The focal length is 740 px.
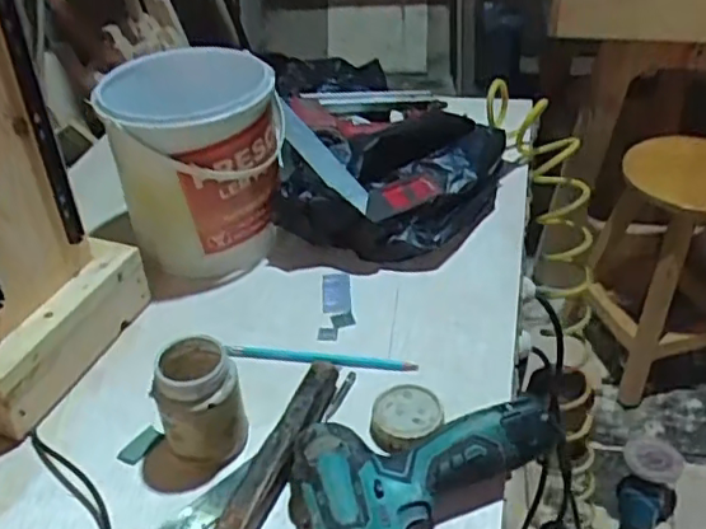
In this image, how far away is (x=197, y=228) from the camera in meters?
0.77

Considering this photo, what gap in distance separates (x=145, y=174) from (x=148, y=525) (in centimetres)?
34.9

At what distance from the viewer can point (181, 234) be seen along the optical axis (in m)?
0.79

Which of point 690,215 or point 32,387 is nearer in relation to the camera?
point 32,387

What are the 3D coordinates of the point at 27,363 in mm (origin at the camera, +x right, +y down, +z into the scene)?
(-275, 83, 628)

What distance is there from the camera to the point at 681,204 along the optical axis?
4.580ft

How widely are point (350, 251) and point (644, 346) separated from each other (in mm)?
1047

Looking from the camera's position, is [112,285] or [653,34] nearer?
[112,285]

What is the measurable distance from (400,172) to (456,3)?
1225 millimetres

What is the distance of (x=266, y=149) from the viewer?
2.517ft

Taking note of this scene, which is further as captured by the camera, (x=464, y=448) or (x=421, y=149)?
(x=421, y=149)

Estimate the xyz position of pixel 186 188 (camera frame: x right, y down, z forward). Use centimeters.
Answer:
(-16.6, -7.5, 73.8)

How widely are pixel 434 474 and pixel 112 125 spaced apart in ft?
1.45

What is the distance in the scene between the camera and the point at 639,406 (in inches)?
64.25

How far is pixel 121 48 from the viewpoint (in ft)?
4.47

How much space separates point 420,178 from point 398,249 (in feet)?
0.40

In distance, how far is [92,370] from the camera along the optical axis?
2.393 feet

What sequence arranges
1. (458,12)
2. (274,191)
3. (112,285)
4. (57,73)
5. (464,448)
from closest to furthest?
(464,448)
(112,285)
(274,191)
(57,73)
(458,12)

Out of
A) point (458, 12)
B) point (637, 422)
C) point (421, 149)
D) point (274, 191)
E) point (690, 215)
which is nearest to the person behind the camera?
point (274, 191)

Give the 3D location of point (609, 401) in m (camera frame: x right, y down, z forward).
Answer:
(0.572, 0.305, 1.652)

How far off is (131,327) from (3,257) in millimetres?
172

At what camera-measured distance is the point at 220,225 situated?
77.8 cm

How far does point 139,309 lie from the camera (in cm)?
75.2
